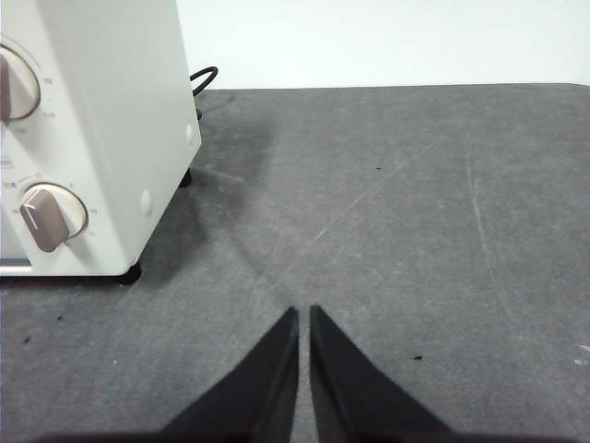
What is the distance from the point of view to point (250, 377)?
3.22 inches

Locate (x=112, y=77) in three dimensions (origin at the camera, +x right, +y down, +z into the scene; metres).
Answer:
(-0.111, -0.083, 0.244)

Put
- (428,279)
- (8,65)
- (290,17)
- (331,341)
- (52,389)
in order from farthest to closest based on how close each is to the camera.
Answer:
1. (290,17)
2. (428,279)
3. (52,389)
4. (8,65)
5. (331,341)

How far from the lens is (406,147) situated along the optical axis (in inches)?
18.84

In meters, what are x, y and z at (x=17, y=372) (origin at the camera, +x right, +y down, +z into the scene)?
(-0.167, 0.089, 0.244)

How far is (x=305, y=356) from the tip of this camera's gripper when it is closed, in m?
0.134

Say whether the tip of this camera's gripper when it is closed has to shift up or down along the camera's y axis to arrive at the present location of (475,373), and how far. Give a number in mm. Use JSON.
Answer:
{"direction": "down", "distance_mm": 57}

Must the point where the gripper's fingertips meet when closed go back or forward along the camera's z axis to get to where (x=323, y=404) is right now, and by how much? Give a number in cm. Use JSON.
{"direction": "back", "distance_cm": 2.8}

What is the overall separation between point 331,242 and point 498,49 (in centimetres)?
47.5

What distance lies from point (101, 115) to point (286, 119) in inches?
13.73

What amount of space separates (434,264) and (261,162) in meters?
0.227

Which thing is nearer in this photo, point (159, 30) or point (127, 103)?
point (127, 103)

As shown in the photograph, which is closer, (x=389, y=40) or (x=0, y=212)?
(x=0, y=212)

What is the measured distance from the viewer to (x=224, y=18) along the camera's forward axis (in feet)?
2.019

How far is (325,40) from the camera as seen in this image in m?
0.625

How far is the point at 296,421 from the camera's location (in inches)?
8.47

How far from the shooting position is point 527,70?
2.083ft

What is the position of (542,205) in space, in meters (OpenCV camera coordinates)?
(0.213, -0.013, 0.372)

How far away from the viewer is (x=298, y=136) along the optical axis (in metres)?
0.515

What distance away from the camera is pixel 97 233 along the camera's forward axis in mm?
251

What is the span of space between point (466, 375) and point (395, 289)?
0.074 meters

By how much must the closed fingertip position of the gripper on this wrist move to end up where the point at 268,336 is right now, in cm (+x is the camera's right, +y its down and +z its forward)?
(-0.9, -0.2, -2.3)

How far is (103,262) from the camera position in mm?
264

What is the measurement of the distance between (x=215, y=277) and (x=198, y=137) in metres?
0.168

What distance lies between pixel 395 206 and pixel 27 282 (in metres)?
0.301

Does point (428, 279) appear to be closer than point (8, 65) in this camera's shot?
No

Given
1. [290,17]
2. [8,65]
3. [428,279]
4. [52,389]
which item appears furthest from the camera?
[290,17]
